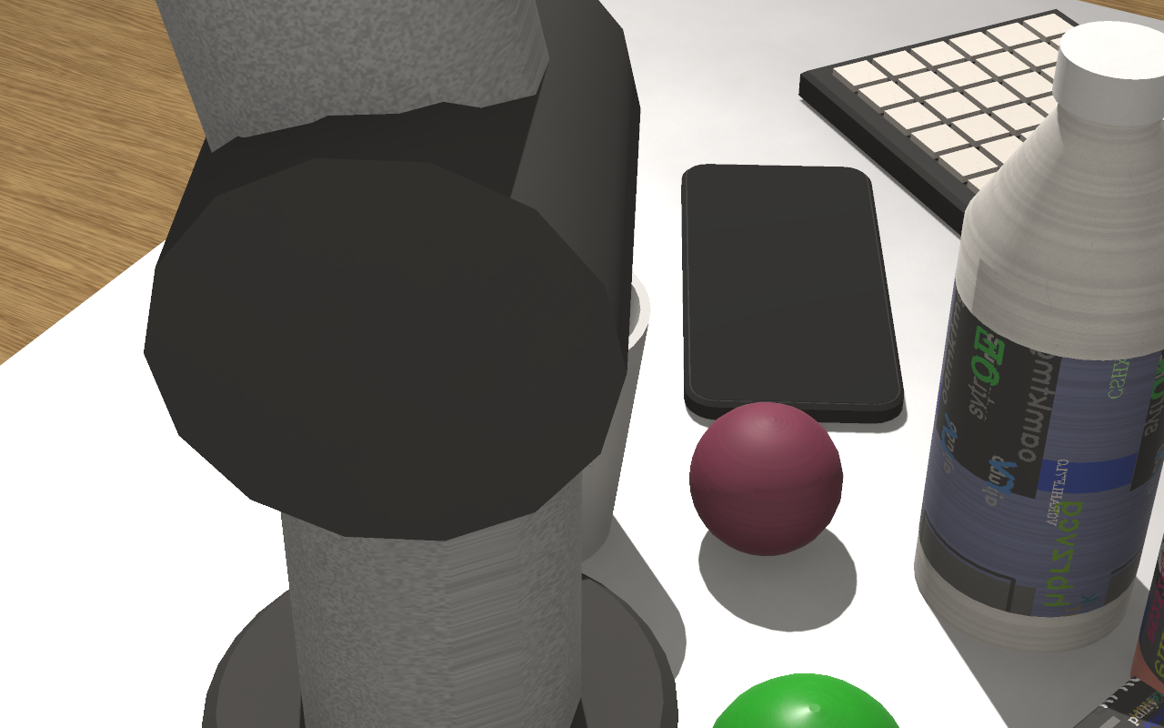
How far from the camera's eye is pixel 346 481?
40.4 cm

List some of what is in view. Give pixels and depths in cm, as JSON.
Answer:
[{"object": "phone", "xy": [786, 294], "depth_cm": 70.2}]

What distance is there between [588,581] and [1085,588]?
0.14 m

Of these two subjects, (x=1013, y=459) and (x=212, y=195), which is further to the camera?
(x=1013, y=459)

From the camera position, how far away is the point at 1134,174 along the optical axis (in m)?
0.49

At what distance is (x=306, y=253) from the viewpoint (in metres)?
0.37

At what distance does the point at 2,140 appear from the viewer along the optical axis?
8.206 ft

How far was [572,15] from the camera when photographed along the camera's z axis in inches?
16.87

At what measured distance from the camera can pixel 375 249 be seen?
1.211ft

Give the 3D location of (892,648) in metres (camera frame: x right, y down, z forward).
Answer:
(0.090, 0.082, 0.576)

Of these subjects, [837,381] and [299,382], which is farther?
[837,381]

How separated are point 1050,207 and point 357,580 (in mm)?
197

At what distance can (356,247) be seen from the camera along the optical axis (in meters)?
0.37

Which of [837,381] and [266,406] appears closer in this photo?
[266,406]

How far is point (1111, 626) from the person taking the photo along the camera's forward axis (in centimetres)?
57.9

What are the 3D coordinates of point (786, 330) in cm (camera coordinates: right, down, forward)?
(7.0, -1.1, 68.5)

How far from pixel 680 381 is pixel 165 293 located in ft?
1.04

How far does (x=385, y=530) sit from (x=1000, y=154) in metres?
0.42
